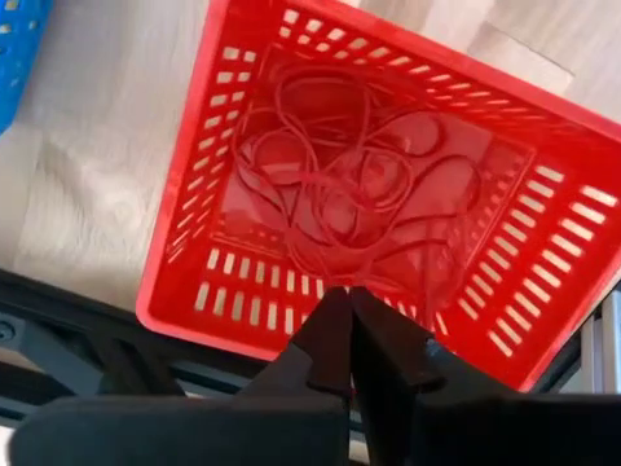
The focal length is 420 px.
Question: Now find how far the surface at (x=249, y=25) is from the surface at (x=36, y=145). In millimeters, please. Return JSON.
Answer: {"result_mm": 106}

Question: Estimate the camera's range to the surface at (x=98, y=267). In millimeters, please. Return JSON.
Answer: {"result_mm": 192}

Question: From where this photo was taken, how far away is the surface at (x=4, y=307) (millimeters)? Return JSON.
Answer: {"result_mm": 173}

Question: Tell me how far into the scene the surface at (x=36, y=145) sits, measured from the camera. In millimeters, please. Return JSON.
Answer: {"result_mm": 167}

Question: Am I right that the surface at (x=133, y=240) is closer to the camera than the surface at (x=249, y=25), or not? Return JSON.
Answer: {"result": false}

